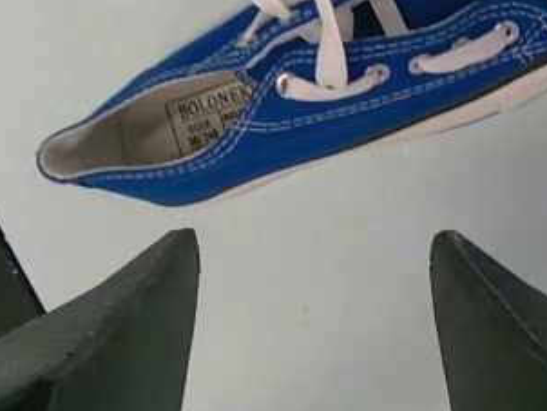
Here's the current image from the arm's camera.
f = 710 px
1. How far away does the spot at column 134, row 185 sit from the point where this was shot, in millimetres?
292 mm.
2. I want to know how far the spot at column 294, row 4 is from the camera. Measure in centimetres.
24.6 cm.
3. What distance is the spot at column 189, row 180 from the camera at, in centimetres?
29.1 cm.
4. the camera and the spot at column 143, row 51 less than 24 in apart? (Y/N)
Y.
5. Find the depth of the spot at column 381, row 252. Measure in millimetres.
317 mm.
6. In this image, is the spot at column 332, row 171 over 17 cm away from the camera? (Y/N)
Y.
